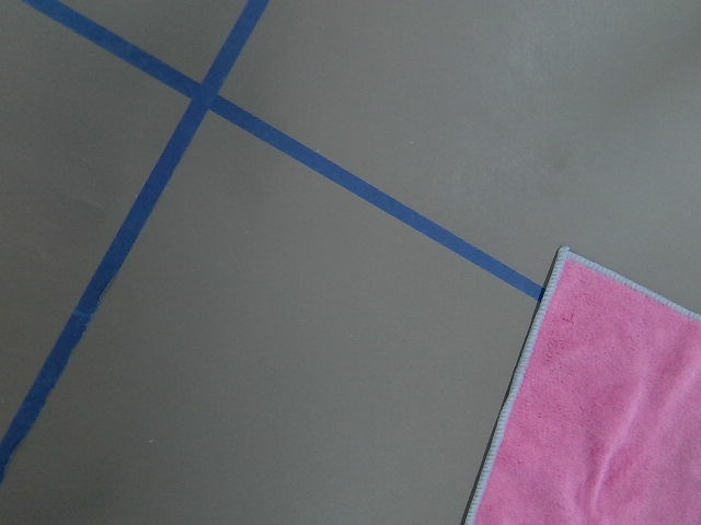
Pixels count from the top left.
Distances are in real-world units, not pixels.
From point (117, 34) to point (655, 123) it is 37.3 cm.
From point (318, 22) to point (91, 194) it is 16.5 cm.
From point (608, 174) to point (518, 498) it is 24.1 cm.
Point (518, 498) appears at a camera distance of 35.6 cm.
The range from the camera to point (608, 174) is 37.1 cm.
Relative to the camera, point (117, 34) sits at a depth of 27.6 cm.
